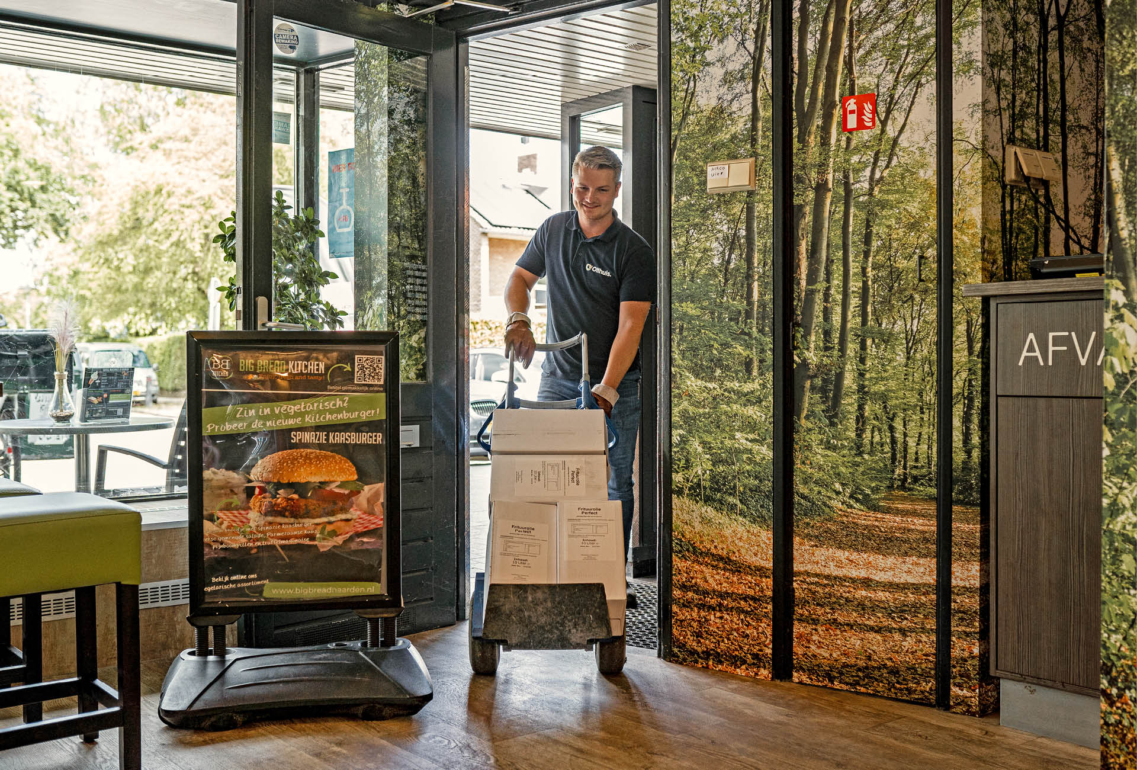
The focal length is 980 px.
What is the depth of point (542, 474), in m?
3.213
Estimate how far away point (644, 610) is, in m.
4.055
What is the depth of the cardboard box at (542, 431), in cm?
324.0
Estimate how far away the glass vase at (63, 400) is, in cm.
482.4
